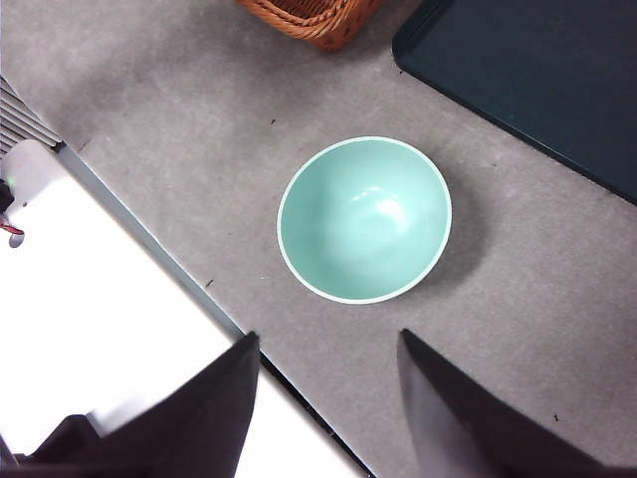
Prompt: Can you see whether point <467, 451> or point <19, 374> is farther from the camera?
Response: Point <19, 374>.

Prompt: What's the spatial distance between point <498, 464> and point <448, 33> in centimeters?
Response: About 39.4 centimeters.

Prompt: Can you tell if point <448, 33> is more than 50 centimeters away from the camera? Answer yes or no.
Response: No.

